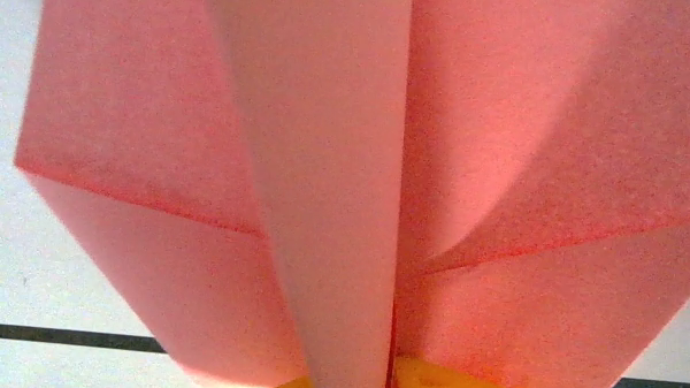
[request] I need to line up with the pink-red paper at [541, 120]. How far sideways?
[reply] Seen from the wrist camera, the pink-red paper at [541, 120] is offset from the fingertips by 0.024 metres right.
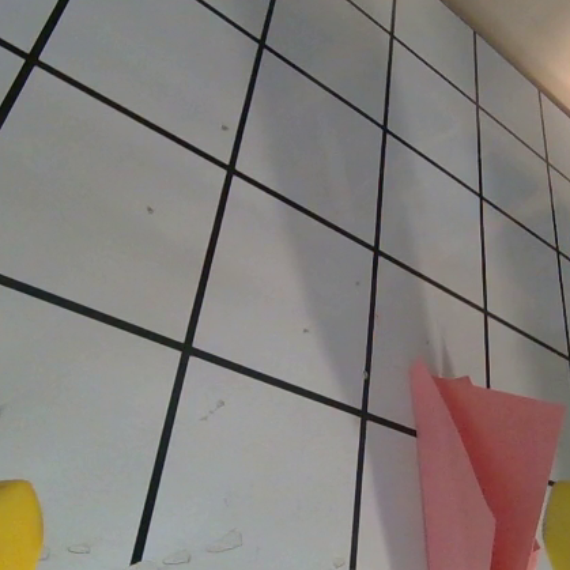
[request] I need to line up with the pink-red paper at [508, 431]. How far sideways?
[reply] Seen from the wrist camera, the pink-red paper at [508, 431] is offset from the fingertips by 0.113 metres right.
